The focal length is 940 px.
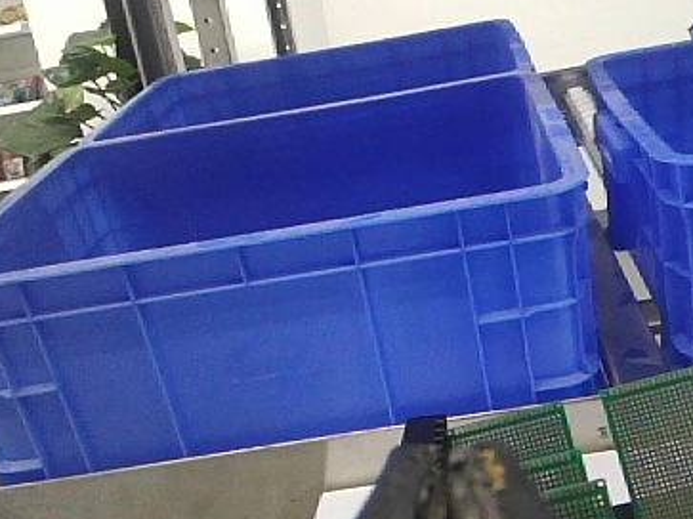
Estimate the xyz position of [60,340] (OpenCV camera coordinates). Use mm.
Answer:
(-173, 50, 596)

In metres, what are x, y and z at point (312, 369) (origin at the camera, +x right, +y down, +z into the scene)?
(-0.021, 0.069, 0.594)

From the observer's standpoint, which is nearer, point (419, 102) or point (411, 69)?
point (419, 102)

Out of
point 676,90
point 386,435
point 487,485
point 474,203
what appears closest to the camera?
point 487,485

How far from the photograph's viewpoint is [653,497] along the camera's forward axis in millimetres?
423

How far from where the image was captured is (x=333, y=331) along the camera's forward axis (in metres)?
0.582

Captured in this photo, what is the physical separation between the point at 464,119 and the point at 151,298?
14.53 inches

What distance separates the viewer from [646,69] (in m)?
0.802

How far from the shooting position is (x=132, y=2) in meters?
1.265

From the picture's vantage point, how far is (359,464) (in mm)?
606

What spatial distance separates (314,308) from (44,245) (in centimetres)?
28.2

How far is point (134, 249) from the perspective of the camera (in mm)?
891

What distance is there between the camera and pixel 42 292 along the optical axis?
58.1 cm

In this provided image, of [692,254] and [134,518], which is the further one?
[134,518]

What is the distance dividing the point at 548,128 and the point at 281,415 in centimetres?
26.8

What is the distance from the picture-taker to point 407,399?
0.599 m

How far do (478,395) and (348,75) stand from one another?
1.977 ft

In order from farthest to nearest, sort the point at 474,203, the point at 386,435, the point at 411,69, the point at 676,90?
the point at 411,69
the point at 676,90
the point at 386,435
the point at 474,203

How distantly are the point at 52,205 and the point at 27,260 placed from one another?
7.2 cm

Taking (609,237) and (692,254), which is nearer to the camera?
(692,254)

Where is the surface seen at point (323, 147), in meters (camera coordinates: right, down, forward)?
(-0.020, -0.100, 0.853)

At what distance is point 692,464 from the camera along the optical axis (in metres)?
0.420

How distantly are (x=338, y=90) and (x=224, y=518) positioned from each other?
61.4 centimetres
